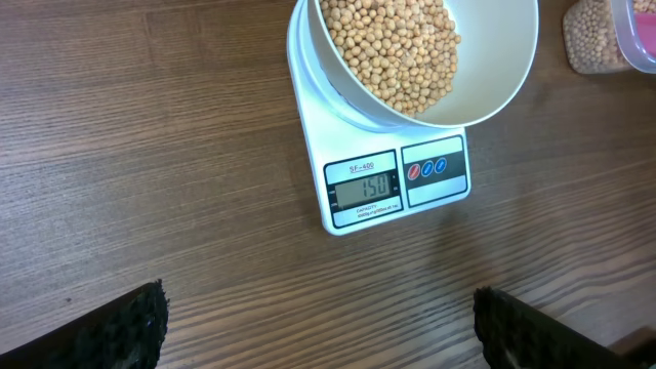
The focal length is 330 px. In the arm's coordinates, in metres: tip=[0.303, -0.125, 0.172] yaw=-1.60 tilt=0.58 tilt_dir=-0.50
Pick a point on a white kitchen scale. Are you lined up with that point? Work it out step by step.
White kitchen scale: at (322, 117)
Going straight down, the gripper lands at: (262, 236)
Gap right in the picture: about 0.042 m
Gap up in the picture: about 0.096 m
Picture right, in the arm's axes = (cos(yaw), sin(yaw)) = (cos(-1.60), sin(-1.60)) = (-0.029, -1.000)
Picture up, in the arm's axes = (-sin(yaw), cos(yaw)) = (1.000, -0.029)
Move = gap right * picture right + gap up * picture up = 0.042 * (-0.029, -1.000) + 0.096 * (1.000, -0.029) = (0.095, -0.045) m
Goal = tip + move = (0.303, -0.125) + (0.095, -0.045) = (0.398, -0.170) m
Distance to move = sqrt(0.095^2 + (-0.045)^2) = 0.105 m
Lined up (within 0.02 m)? 0.105 >= 0.02, so no
